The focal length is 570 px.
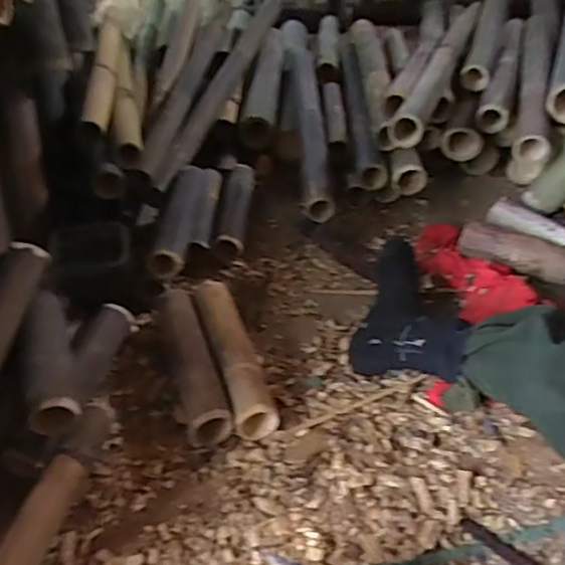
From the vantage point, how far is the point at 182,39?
54.00 inches

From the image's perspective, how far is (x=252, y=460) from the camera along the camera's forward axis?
0.700 metres

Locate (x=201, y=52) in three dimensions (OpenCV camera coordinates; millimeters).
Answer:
(-191, -543, 1336)

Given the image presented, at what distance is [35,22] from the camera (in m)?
0.732

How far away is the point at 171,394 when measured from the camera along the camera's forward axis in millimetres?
774

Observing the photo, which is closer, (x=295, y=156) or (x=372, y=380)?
(x=372, y=380)

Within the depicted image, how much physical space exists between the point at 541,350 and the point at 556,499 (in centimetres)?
18.8

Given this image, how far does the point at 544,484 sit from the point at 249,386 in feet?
1.220

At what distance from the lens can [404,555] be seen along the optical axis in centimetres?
60.9

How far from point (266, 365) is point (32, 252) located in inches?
14.01

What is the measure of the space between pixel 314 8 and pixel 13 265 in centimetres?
158.7

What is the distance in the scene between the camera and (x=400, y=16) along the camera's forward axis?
6.940 ft

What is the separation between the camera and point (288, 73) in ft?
4.569

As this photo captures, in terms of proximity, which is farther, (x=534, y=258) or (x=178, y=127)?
(x=178, y=127)

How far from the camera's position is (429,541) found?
621 mm

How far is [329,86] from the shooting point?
132.0 centimetres

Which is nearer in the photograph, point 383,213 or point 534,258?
point 534,258

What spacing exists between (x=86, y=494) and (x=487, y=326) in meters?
0.515

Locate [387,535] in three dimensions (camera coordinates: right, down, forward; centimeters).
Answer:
(11.6, 28.0, 62.6)

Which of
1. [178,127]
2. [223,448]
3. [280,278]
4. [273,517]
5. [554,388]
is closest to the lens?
[554,388]

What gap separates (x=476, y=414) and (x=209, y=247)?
1.623 feet

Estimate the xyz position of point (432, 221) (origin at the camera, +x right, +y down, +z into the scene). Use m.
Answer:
(0.288, -0.116, 1.083)

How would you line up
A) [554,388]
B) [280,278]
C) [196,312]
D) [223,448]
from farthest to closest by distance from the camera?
[280,278], [196,312], [223,448], [554,388]
